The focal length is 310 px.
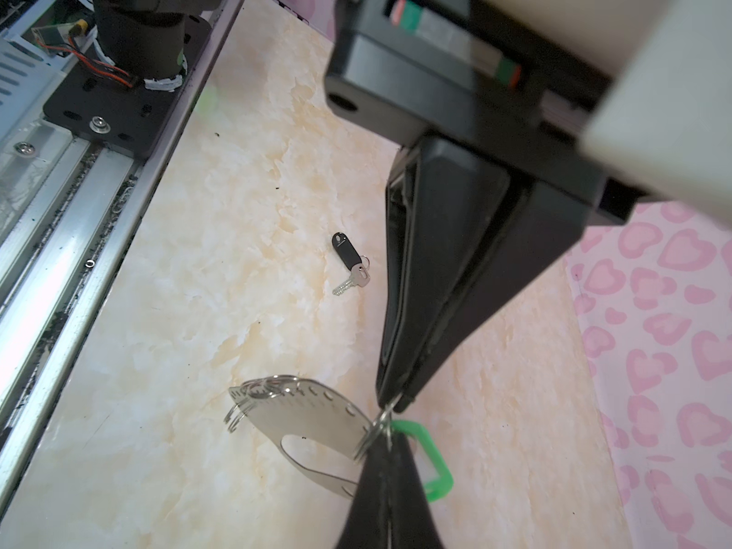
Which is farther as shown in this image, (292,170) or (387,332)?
(292,170)

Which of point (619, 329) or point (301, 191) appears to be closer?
point (301, 191)

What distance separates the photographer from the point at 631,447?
493 millimetres

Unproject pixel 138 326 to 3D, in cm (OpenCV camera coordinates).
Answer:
(-17.2, 3.8, 24.7)

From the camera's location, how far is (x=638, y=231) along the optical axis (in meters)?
0.568

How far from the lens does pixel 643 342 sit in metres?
0.515

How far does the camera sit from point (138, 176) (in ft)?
0.946

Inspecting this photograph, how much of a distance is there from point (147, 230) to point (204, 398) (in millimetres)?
140

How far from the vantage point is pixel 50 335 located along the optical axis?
0.223m

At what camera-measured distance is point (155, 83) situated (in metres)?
0.307

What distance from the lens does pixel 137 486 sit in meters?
0.215

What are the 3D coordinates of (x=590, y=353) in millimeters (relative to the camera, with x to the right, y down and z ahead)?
(452, 149, 585)

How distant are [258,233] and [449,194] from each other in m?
0.282

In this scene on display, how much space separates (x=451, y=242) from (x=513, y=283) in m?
0.021

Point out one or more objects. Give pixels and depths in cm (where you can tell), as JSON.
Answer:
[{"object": "black-tagged key", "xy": [349, 266], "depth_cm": 35.8}, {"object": "keyring", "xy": [301, 417]}]

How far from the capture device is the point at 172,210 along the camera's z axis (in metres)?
0.290

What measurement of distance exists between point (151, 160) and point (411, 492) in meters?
0.339

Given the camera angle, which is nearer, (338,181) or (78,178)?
(78,178)
